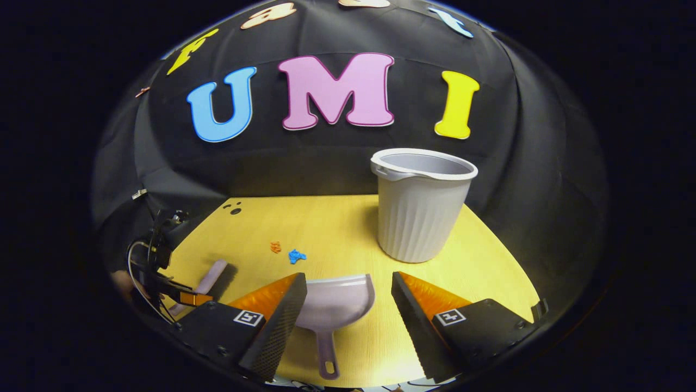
From the camera, how far is pixel 310,78? Measure in cm.
38.9
From the camera, how far is pixel 216,258? Measure in cm.
36.8
From the camera, how far is pixel 355,106? Measure in cm.
45.8
